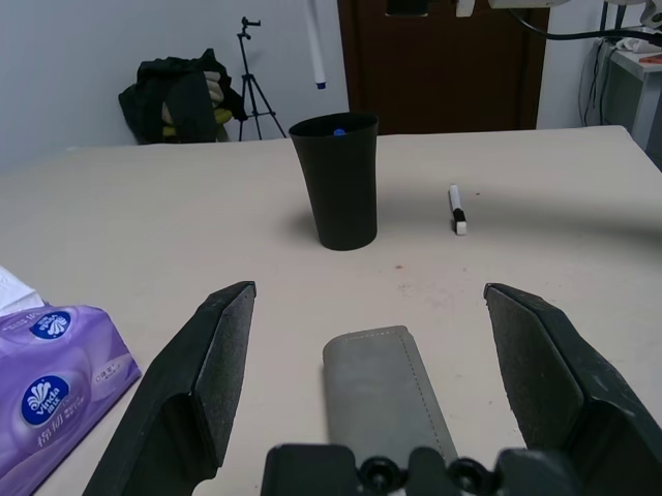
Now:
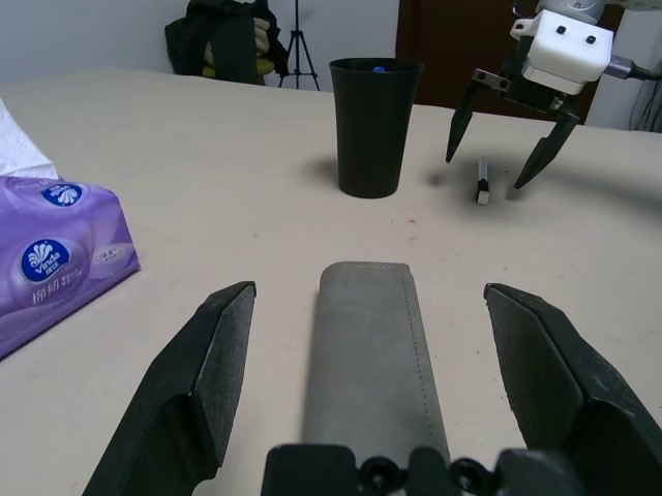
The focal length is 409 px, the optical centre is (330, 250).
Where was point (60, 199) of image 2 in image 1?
[50, 332]
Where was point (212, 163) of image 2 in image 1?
[191, 240]
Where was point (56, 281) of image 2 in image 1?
[59, 417]
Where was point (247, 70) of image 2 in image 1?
[206, 122]
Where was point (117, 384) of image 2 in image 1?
out of view
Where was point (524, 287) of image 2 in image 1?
hidden
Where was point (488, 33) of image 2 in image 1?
[430, 45]
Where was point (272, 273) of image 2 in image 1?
[273, 353]
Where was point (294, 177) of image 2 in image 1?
[274, 239]
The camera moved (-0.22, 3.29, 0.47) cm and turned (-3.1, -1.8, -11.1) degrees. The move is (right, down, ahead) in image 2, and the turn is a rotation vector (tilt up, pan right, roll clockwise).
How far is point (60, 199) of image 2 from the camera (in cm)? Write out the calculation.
Match in image 1: (50, 332)
Lens distortion: small
Corrected for the turn = (50, 332) rotated by (3.1, 1.8, 11.1) degrees = (62, 255)
Disparity in y = 255 - 199 = 56 px
Pixels from centre = 255 - 250 = 5 px
Depth = (focal length * move down - pixels from centre * move ahead) / disparity = (409 * 3.29 - 5 * 0.47) / 56 = (1345.61 - 2.35) / 56 = 1343.26 / 56 = 24.0 cm
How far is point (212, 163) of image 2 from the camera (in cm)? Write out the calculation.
Match in image 1: (191, 240)
Lens distortion: small
Corrected for the turn = (191, 240) rotated by (3.1, 1.8, 11.1) degrees = (211, 193)
Disparity in y = 193 - 163 = 30 px
Pixels from centre = 193 - 250 = -57 px
Depth = (focal length * move down - pixels from centre * move ahead) / disparity = (409 * 3.29 - (-57) * 0.47) / 30 = (1345.61 - (-26.79)) / 30 = 1372.4 / 30 = 45.7 cm
